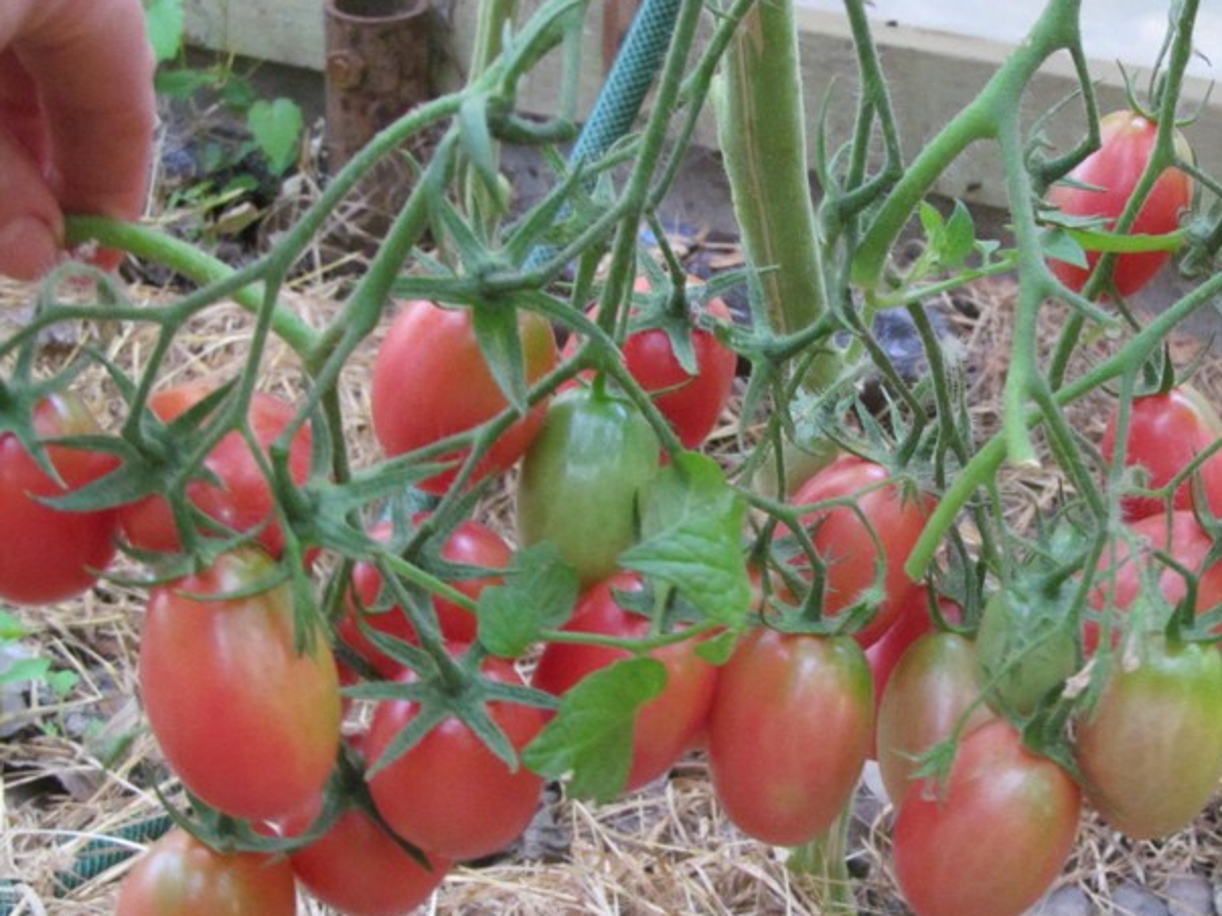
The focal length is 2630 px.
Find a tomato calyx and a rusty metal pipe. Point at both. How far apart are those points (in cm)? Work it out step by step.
Tomato calyx: at (448, 700), depth ≈ 55.7 cm
Rusty metal pipe: at (375, 82), depth ≈ 135.8 cm
Gap in the image plane ≈ 29.2 cm
Depth gap = 135.8 - 55.7 = 80.1 cm
Distance = sqrt(gap in the image plane^2 + depth gap^2) = sqrt(29.2^2 + 80.1^2) = 85.3 cm
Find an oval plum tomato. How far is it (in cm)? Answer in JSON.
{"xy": [240, 690], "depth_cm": 53.4}
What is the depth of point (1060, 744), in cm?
59.3
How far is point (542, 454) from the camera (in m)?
0.572
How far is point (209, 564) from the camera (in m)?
0.535
